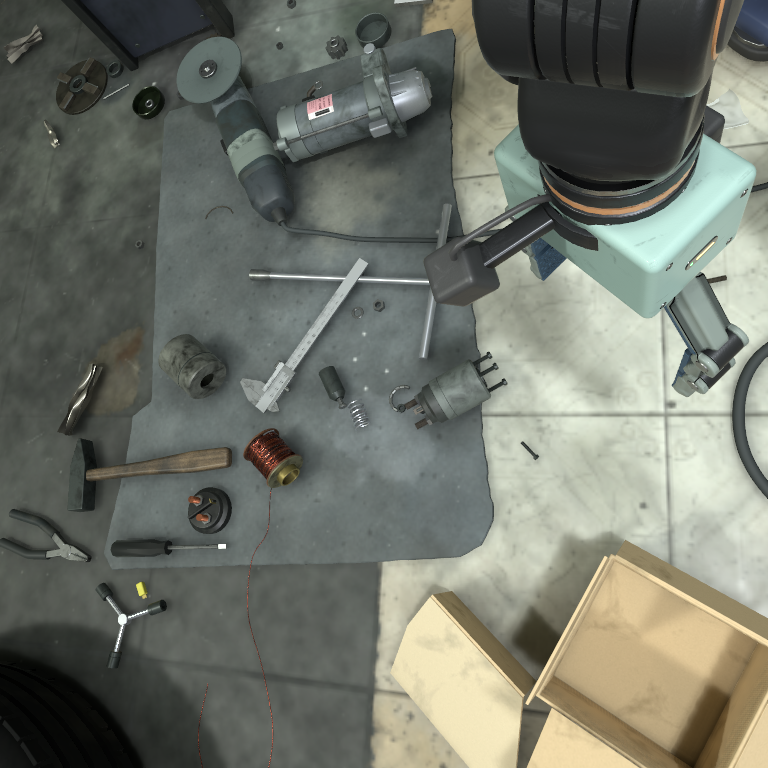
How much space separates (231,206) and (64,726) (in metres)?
0.667

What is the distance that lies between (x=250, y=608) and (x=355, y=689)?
6.09 inches

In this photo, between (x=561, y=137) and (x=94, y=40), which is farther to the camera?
(x=94, y=40)

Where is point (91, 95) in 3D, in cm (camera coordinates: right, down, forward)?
(-47.0, -46.3, 111.0)

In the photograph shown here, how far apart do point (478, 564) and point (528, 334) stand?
26.0 centimetres

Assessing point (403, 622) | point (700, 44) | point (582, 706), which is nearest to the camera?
point (700, 44)

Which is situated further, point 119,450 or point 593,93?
point 119,450

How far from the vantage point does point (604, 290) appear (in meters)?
0.765

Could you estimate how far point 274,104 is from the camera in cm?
98.1

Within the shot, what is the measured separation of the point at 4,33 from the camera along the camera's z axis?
1.233 m

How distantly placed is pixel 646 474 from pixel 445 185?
418 mm

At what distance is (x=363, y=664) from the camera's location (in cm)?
74.6

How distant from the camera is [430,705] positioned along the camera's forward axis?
70.3 centimetres

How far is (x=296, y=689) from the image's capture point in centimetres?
76.3

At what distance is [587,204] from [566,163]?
0.083 feet

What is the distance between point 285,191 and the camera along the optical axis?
0.884 meters

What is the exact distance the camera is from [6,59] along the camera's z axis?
1.212m

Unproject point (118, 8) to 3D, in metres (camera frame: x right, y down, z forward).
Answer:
(-0.385, -0.545, 1.003)

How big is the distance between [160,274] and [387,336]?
1.179ft

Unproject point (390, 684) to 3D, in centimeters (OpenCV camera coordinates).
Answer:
(0.7, 31.8, 73.2)

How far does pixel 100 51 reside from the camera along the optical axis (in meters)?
1.137

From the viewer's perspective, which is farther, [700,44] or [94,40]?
[94,40]

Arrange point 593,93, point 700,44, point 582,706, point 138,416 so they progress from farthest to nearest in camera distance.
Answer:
point 138,416
point 582,706
point 593,93
point 700,44
